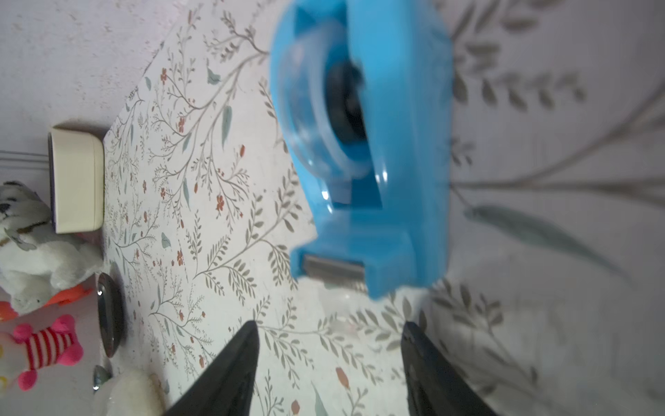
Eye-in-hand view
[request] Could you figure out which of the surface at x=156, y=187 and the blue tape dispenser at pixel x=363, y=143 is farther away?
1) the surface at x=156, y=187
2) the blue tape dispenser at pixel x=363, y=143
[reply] 1)
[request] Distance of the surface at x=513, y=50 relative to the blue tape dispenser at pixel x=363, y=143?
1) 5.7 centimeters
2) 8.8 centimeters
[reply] 1)
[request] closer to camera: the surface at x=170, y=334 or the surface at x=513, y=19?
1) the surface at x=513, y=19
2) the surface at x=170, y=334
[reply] 1)
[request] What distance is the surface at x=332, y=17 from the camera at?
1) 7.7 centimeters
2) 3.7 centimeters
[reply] 1)
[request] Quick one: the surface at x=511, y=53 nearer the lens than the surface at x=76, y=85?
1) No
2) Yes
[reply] 2)
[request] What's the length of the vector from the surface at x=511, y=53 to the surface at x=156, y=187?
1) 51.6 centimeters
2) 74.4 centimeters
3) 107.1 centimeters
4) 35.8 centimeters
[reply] 4)
